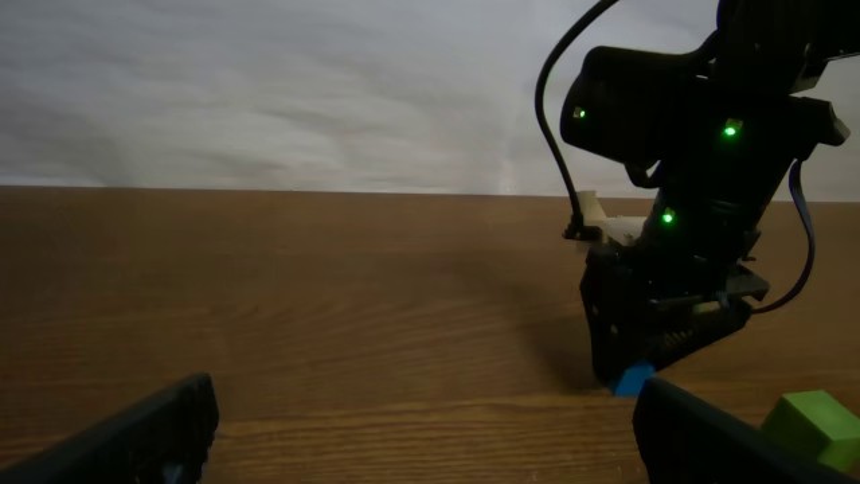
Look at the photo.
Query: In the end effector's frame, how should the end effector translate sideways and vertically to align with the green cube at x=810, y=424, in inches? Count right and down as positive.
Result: (+7.4, +4.0)
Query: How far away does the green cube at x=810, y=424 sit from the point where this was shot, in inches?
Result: 8.5
